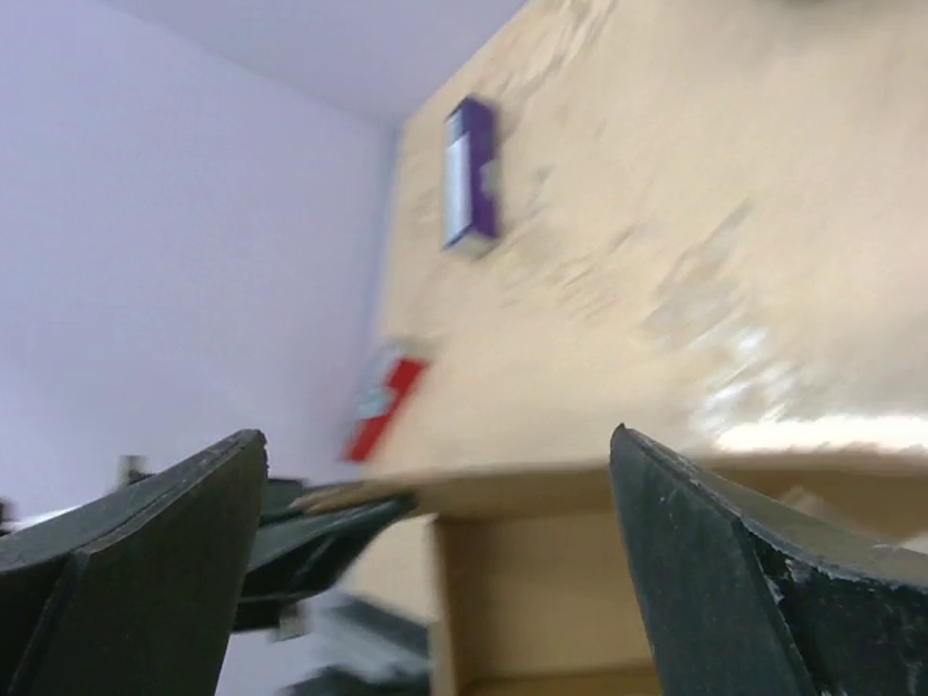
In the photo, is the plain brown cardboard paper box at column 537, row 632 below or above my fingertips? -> The plain brown cardboard paper box at column 537, row 632 appears below the fingertips in the photo.
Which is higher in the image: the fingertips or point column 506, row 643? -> In the image, the fingertips appear higher than point column 506, row 643.
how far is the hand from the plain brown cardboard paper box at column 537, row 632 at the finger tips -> The Euclidean distance from the gripper fingertips to the plain brown cardboard paper box is 23.5 centimeters.
